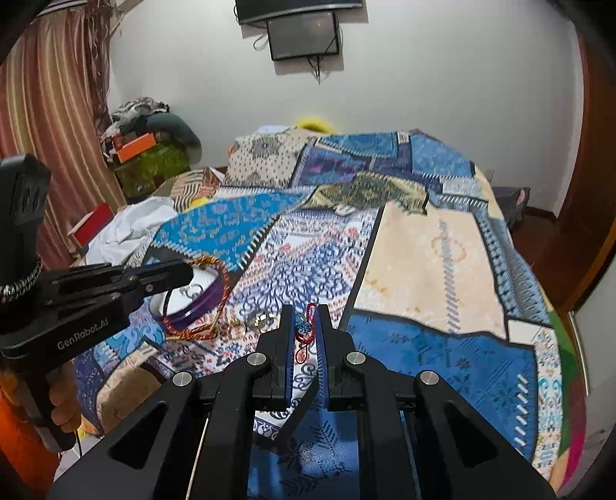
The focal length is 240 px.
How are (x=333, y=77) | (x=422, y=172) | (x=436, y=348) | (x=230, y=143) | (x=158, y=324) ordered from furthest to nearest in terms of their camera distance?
1. (x=230, y=143)
2. (x=333, y=77)
3. (x=422, y=172)
4. (x=158, y=324)
5. (x=436, y=348)

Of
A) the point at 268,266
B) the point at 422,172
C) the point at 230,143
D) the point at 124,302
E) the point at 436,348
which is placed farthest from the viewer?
the point at 230,143

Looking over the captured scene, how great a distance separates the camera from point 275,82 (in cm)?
118.7

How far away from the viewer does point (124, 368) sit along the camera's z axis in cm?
19.5

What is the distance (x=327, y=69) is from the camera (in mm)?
1071

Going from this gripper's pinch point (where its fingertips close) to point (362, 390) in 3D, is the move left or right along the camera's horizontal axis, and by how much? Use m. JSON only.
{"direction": "right", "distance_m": 0.019}

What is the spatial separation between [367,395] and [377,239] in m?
0.233

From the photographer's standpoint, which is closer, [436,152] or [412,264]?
[412,264]

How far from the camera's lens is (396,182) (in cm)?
47.5

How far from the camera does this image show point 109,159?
47.58 inches

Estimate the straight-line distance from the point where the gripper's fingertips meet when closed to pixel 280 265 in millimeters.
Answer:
183

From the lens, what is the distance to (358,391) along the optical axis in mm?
67

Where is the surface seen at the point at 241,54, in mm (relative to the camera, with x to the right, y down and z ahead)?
(-372, -1266, 1070)

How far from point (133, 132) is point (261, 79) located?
3.010 feet

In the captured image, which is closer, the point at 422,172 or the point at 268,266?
the point at 268,266

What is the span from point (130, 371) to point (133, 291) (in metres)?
0.164

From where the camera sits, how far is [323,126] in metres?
1.336

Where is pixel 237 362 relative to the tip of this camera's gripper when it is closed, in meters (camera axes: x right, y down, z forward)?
(-0.023, 0.001, -0.054)

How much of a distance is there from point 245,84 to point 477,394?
1704 mm

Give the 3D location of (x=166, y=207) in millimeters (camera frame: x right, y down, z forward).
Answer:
(-588, -208, 920)

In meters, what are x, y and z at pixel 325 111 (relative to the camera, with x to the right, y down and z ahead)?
(0.153, -0.878, 1.268)

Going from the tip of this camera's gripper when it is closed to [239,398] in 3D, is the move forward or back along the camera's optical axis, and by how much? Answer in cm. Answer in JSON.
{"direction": "back", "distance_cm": 7.0}

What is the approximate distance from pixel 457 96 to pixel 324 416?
63.38 inches

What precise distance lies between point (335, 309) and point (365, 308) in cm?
2.7

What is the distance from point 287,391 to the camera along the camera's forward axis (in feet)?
0.228

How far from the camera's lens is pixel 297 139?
674mm
